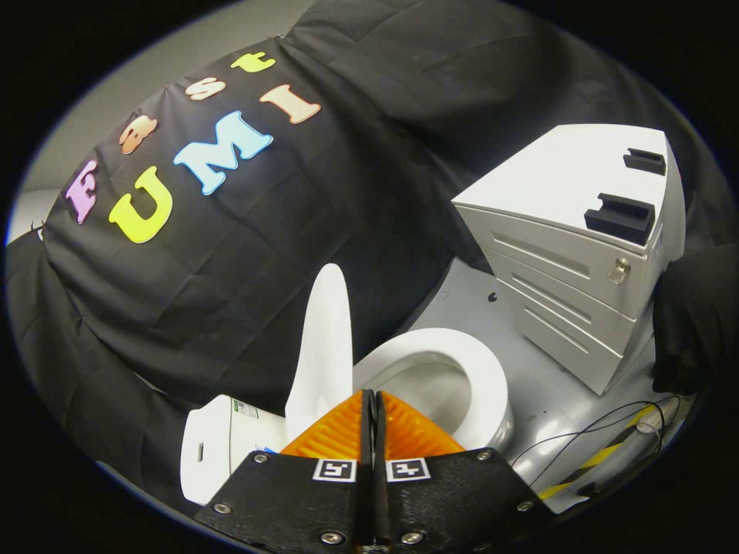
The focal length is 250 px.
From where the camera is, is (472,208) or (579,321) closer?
(579,321)

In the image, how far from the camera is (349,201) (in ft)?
3.386

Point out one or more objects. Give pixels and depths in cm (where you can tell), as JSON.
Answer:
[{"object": "grey floor", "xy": [554, 385], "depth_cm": 52.6}, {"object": "white tank", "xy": [215, 446], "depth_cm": 28.8}, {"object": "toilet lid", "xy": [323, 346]}, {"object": "yellow-and-black striped strip", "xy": [600, 454]}, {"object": "white drawer cabinet", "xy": [569, 261], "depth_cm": 26.5}]

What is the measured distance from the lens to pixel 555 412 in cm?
46.1

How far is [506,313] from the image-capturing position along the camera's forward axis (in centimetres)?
85.4

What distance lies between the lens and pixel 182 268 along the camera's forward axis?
81.5 cm

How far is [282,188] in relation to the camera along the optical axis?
918mm

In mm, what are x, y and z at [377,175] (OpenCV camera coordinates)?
(33, -530, 1067)

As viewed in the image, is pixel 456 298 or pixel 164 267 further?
pixel 456 298

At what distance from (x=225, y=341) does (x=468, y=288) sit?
3.612 ft

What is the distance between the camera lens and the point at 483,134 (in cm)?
73.3

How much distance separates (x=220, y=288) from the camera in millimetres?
882

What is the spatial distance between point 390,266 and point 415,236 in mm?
213

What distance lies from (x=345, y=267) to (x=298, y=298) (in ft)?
0.810

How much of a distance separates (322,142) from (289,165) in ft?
0.618

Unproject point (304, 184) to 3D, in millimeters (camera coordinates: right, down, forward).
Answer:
(-268, -437, 948)

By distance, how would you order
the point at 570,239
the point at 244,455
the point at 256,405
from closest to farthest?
1. the point at 570,239
2. the point at 244,455
3. the point at 256,405

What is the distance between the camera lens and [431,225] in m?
1.221
